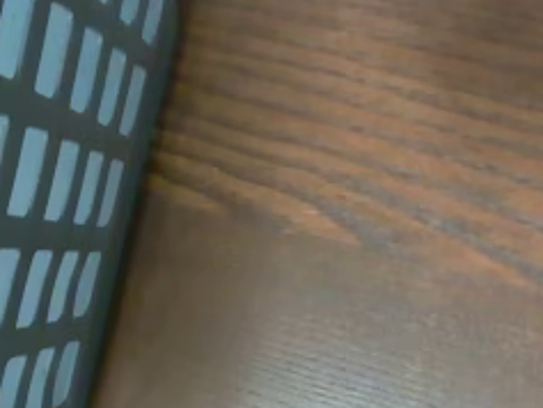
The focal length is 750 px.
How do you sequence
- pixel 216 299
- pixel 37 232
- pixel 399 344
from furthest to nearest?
pixel 216 299
pixel 399 344
pixel 37 232

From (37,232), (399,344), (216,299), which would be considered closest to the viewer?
(37,232)

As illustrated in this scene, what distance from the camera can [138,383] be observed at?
0.334 m

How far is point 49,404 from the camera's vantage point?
0.910ft

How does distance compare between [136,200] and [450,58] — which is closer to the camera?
[450,58]

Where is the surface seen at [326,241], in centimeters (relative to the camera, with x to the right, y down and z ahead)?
(2.3, 1.7, 31.9)

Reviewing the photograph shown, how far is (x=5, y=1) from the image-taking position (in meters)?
0.195

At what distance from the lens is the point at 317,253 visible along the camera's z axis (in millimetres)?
319

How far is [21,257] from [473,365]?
0.589 feet

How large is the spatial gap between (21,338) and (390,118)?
172mm

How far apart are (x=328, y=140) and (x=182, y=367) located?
0.119 metres

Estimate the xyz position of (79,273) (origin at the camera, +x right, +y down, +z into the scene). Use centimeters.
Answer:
(-7.2, 2.6, 27.7)

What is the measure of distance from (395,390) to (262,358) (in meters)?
0.059

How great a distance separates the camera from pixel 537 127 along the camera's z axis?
30.1 cm

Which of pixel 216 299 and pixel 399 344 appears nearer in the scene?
pixel 399 344

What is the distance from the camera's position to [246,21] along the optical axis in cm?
33.9

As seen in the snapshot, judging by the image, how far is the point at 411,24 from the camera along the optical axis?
1.049 ft

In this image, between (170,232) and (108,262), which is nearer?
(108,262)

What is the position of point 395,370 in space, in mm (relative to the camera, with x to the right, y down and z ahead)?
(52, 70, 305)

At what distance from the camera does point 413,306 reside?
0.306 meters

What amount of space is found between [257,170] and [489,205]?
0.099 m

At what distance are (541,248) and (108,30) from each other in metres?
0.183

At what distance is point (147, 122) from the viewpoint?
31.7 cm
